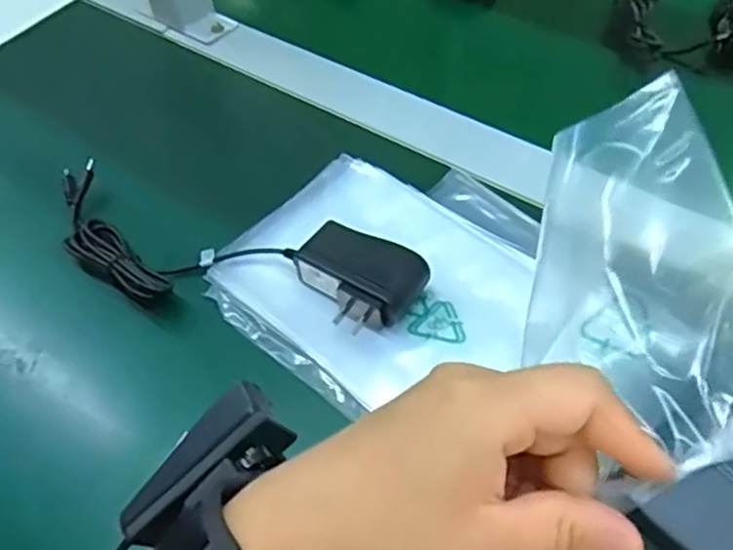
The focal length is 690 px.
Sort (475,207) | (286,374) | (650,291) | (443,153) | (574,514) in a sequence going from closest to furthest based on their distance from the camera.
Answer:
(574,514) → (650,291) → (286,374) → (475,207) → (443,153)

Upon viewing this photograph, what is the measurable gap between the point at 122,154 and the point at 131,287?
39.9cm

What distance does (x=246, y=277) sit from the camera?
436mm

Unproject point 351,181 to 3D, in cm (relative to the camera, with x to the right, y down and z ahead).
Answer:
(-1.0, -6.4, 47.4)

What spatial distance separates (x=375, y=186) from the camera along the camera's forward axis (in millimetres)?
474

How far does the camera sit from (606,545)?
207mm

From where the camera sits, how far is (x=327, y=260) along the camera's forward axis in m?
0.409

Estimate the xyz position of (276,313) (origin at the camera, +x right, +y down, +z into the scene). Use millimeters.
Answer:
(-55, 23, 419)

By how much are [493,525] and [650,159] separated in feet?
0.502

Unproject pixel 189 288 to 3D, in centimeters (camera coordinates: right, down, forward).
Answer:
(-10.9, 0.8, 42.8)

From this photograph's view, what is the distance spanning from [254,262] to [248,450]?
192 millimetres

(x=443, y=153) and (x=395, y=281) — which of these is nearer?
(x=395, y=281)

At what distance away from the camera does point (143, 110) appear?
2.501ft

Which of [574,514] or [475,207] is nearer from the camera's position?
[574,514]

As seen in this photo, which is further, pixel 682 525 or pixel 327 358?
pixel 327 358

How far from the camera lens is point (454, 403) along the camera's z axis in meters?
0.203

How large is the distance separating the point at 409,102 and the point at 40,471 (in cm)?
48.7

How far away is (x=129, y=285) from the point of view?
419 mm

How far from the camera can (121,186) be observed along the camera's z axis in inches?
31.06

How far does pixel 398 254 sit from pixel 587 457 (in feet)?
0.660

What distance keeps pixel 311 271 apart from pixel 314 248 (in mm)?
14

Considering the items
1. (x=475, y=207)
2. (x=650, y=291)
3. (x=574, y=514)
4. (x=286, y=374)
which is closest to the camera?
(x=574, y=514)

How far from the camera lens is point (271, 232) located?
450 millimetres
